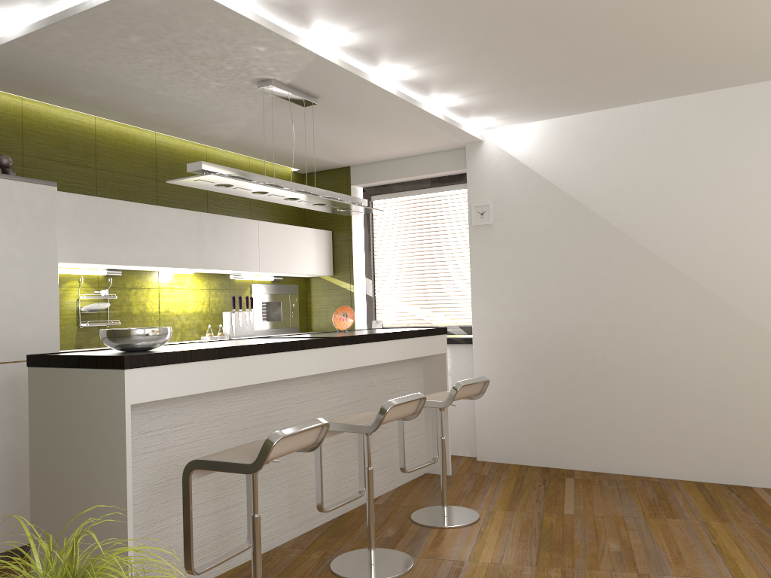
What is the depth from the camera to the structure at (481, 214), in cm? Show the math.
Opposite edges: (482, 204), (482, 225)
Physical size across the view ≈ 17.4 cm
Size in pixels = 225 − 204 = 21 px
Focal length ≈ 670 px
Distance from the camera = focal length × physical size / size in pixels = 670 × 17.4 / 21 = 555.1 cm
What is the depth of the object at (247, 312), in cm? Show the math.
Opposite edges: (246, 296), (247, 323)
Physical size across the view ≈ 23.2 cm
Size in pixels = √((247 − 246)² + (323 − 296)²) = 27 px
Distance from the camera = focal length × physical size / size in pixels = 670 × 23.2 / 27 = 575.7 cm
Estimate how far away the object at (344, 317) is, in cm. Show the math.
Opposite edges: (343, 305), (343, 331)
Physical size across the view ≈ 18.6 cm
Size in pixels = 331 − 305 = 26 px
Distance from the camera = focal length × physical size / size in pixels = 670 × 18.6 / 26 = 479.3 cm
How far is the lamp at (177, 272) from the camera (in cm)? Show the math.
Opposite edges: (159, 271), (193, 273)
Physical size across the view ≈ 26.5 cm
Size in pixels = √((193 − 159)² + (273 − 271)²) = 34 px
Distance from the camera = focal length × physical size / size in pixels = 670 × 26.5 / 34 = 522.2 cm
